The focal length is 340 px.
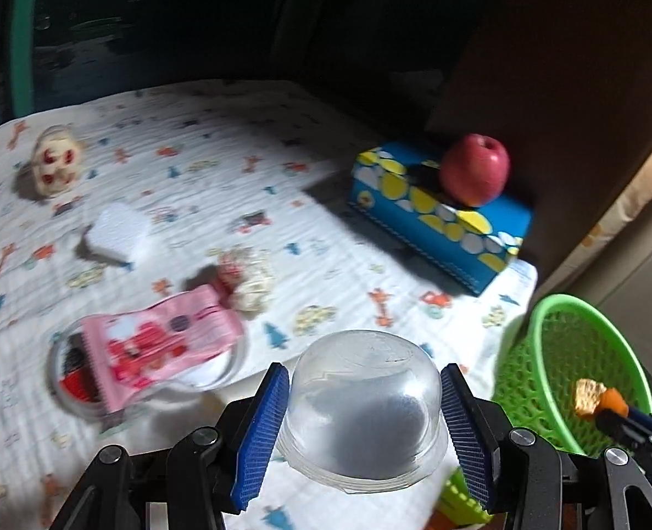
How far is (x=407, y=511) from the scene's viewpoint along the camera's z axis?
8.16 inches

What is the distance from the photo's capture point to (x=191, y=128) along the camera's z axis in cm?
51.2

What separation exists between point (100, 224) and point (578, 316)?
23.83 inches

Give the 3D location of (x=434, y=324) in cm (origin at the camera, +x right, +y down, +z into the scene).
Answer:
(11.5, 6.4, 34.5)

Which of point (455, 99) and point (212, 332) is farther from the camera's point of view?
point (455, 99)

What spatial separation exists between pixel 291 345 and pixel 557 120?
442 millimetres

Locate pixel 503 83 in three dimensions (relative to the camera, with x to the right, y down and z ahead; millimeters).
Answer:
(242, -264, 383)

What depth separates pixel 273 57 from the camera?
71.6 centimetres

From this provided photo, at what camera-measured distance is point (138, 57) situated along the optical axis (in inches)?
18.92

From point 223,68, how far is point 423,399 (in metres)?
0.78

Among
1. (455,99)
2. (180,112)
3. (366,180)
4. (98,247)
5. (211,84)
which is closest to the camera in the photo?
(98,247)

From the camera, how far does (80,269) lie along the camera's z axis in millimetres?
286

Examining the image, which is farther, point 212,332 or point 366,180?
point 366,180

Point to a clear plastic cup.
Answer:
[362, 413]

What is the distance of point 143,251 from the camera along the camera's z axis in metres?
0.33

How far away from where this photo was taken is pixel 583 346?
15.32 inches

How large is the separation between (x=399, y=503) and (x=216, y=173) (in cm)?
43.8

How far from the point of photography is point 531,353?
284 millimetres
